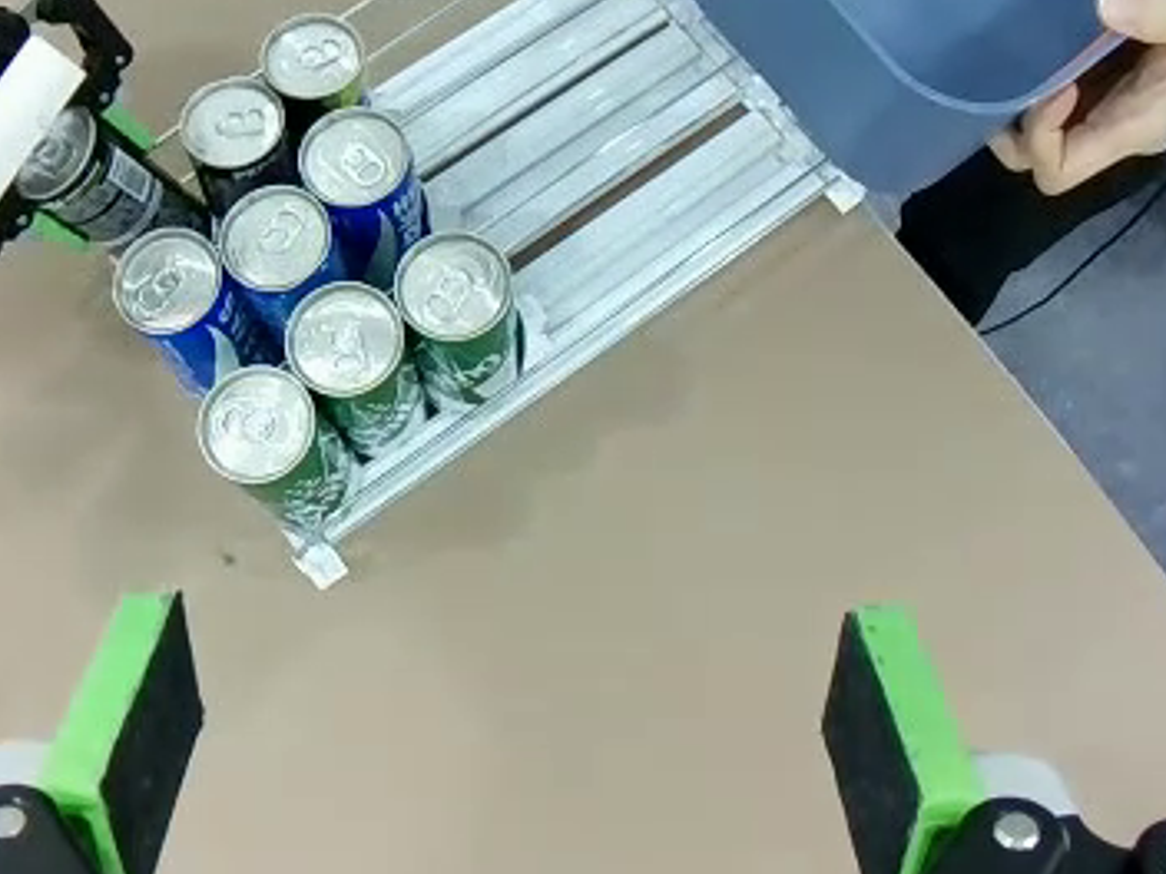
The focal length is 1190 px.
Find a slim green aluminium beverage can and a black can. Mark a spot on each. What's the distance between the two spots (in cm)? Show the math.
Slim green aluminium beverage can: pixel (452, 276), depth ≈ 52.0 cm
Black can: pixel (91, 177), depth ≈ 52.3 cm
Offset across the image ≈ 17.2 cm
Depth offset = 52.3 - 52.0 = 0.3 cm
Distance = sqrt(offset across the image^2 + depth offset^2) = sqrt(17.2^2 + 0.3^2) = 17.2 cm
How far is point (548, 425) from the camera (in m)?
0.637
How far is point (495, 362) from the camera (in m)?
0.557
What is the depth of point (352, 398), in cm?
50.9
